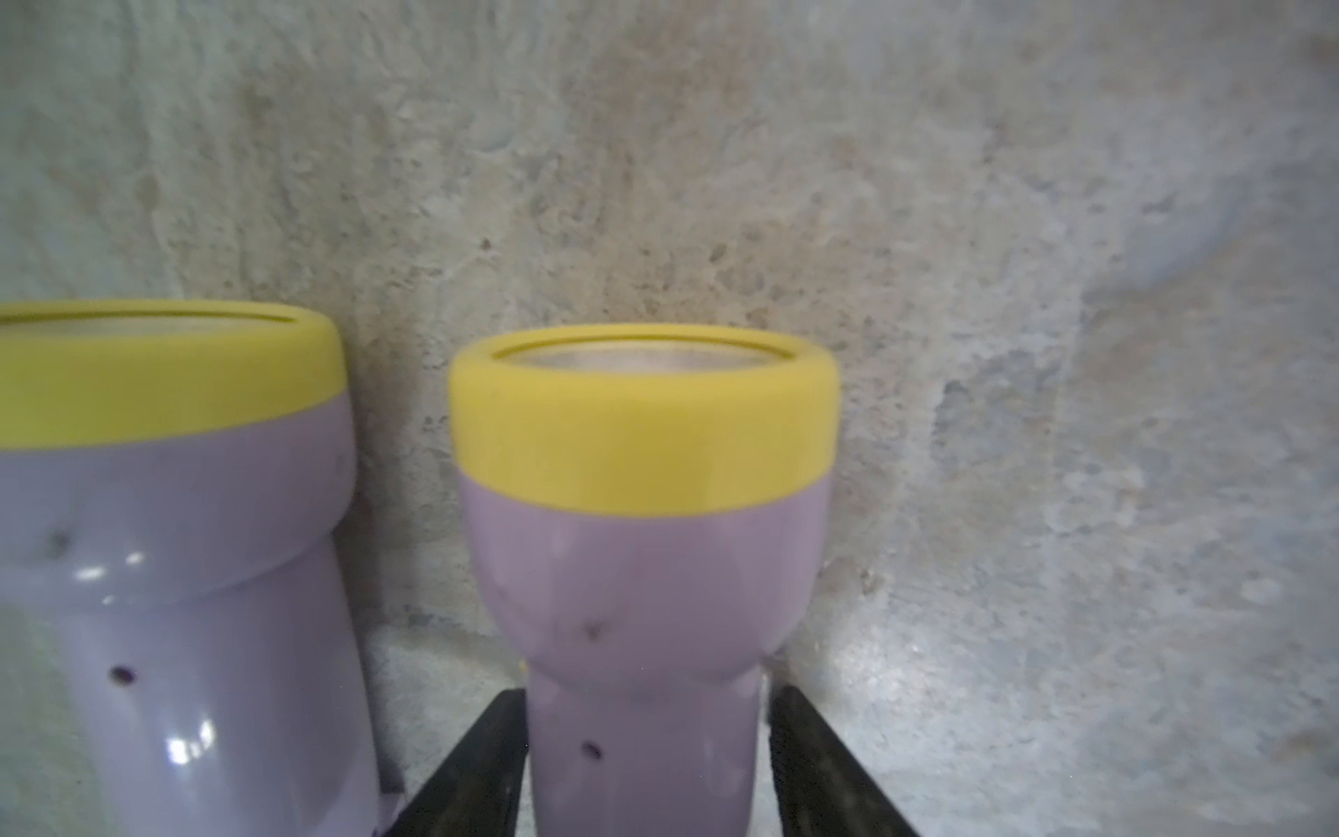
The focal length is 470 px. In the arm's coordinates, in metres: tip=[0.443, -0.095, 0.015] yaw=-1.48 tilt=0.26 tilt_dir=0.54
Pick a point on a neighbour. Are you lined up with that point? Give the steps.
Neighbour: at (167, 580)
Where the gripper would land: (652, 697)
Offset right in the picture ≈ -0.058 m
Offset up in the picture ≈ 0.042 m
Picture right, in the arm's axes = (cos(yaw), sin(yaw)) = (cos(-1.48), sin(-1.48)) = (0.091, -0.996)
Picture up, in the arm's axes = (-sin(yaw), cos(yaw)) = (0.996, 0.091)
Move = offset right × picture right + offset up × picture up = -0.058 × (0.091, -0.996) + 0.042 × (0.996, 0.091) = (0.037, 0.062) m
New position = tip + move = (0.443, -0.095) + (0.037, 0.062) = (0.480, -0.033) m
Distance to move = √(0.037² + 0.062²) = 0.072 m
Lined up (within 0.02 m)? 0.072 ≥ 0.02, so no
